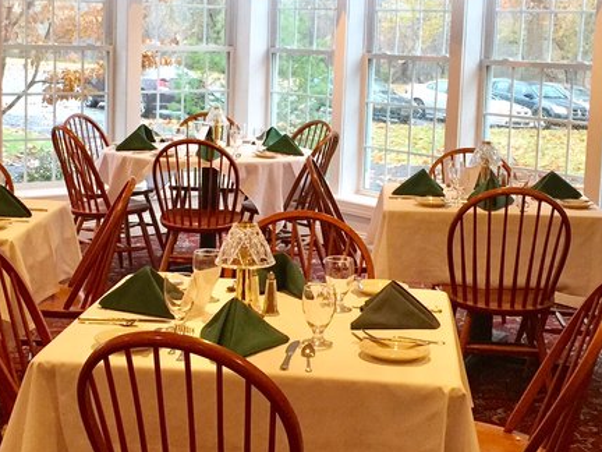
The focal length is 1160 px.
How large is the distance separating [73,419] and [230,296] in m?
0.78

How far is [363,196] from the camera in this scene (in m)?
7.77

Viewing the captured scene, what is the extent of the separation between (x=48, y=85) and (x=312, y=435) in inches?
212

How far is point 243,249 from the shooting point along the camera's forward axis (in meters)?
2.90

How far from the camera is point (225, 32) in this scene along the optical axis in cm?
822

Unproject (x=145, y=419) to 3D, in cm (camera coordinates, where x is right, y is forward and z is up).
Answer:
(-33, 248, -41)

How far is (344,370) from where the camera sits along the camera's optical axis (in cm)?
255

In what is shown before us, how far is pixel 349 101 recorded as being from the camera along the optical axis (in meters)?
7.65

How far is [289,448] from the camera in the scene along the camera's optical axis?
243 cm

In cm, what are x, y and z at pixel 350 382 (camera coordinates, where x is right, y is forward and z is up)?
(10, 250, -33)

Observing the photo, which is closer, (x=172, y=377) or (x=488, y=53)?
(x=172, y=377)

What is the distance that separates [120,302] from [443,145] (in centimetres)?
450

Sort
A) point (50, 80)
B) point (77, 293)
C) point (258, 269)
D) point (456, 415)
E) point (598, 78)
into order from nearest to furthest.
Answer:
1. point (456, 415)
2. point (258, 269)
3. point (77, 293)
4. point (598, 78)
5. point (50, 80)

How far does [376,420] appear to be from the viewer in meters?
2.50

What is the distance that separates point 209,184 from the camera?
610 centimetres

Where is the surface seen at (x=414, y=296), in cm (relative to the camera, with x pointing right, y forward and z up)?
(31, 322, -19)

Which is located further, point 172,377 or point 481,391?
point 481,391

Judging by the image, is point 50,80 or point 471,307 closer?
point 471,307

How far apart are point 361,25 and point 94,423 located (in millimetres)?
5693

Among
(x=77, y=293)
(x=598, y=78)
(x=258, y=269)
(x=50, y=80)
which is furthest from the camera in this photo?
(x=50, y=80)

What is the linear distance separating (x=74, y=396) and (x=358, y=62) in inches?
213

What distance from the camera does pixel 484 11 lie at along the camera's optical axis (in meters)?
6.95

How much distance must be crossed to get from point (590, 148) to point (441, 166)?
0.81 m
